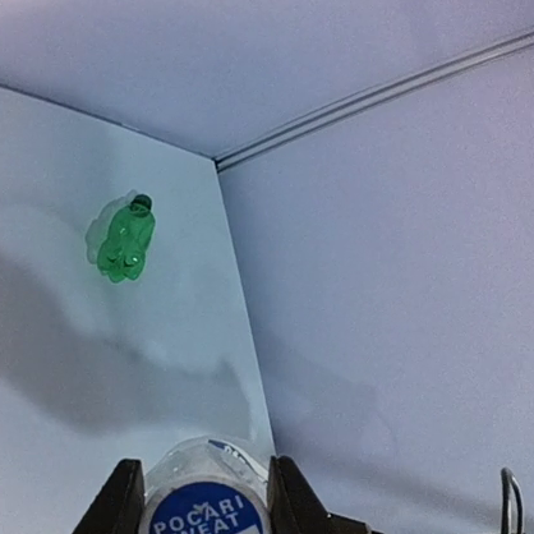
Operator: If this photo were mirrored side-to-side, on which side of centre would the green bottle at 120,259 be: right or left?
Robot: right
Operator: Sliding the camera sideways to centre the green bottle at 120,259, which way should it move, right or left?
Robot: left
